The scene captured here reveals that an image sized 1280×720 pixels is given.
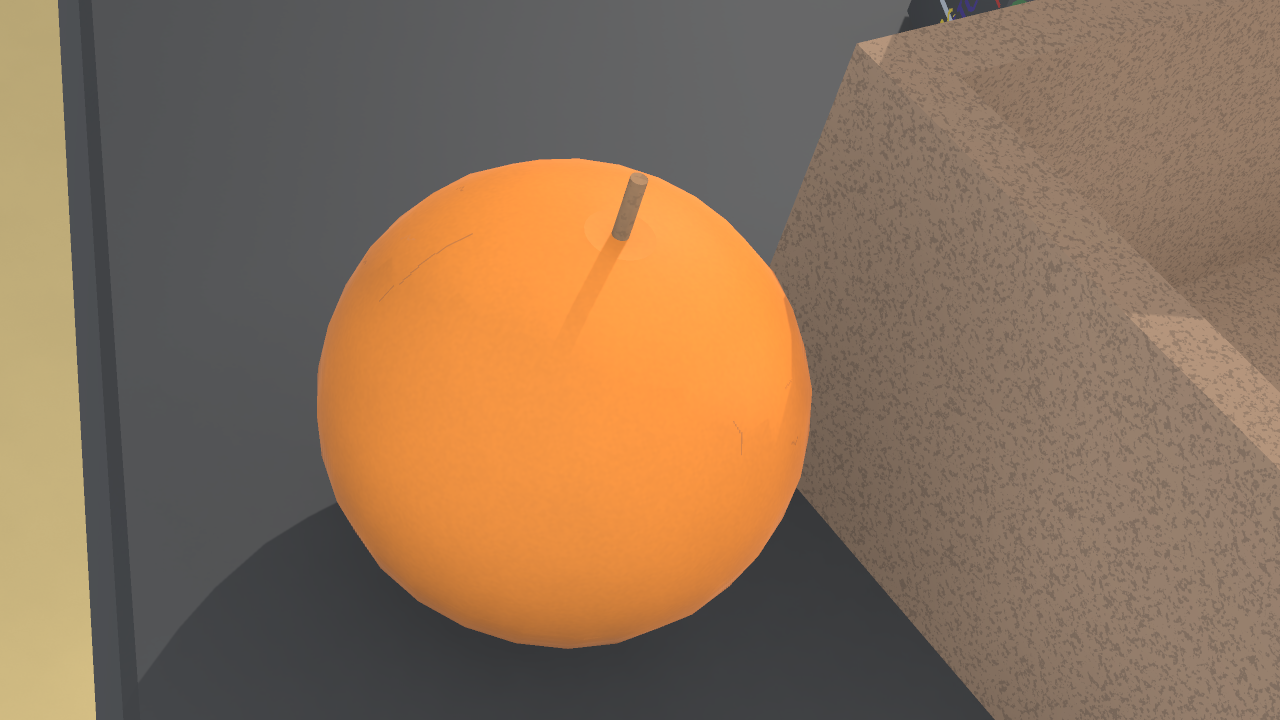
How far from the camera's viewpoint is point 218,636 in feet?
1.209

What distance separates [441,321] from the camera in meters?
0.344

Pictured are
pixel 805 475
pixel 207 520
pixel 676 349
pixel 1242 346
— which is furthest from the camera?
pixel 1242 346

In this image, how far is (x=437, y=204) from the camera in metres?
0.361

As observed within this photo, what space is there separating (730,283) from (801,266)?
0.172 ft

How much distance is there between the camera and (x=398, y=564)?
0.358m

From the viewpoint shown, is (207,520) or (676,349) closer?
(676,349)

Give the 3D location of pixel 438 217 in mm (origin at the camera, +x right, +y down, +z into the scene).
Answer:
(-28, -20, 357)

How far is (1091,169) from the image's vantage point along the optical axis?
0.428 metres

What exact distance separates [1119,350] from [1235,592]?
0.036 metres

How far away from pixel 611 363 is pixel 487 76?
0.490 ft

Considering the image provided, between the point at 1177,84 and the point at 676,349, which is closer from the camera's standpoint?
the point at 676,349

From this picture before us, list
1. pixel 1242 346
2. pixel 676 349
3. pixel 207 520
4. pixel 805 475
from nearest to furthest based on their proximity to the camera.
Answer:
pixel 676 349, pixel 207 520, pixel 805 475, pixel 1242 346

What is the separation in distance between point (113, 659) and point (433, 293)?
0.244 feet

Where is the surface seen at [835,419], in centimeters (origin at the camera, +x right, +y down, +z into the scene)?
(3.1, 0.9, 40.8)

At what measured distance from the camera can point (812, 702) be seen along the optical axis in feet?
1.274

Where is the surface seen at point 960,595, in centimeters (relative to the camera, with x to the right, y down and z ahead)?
(4.9, 3.6, 39.4)

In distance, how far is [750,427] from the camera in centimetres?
34.9

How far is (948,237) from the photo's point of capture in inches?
14.81

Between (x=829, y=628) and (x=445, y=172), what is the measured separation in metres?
0.112

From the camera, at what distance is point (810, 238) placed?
15.81 inches

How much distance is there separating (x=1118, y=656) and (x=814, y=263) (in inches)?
3.07
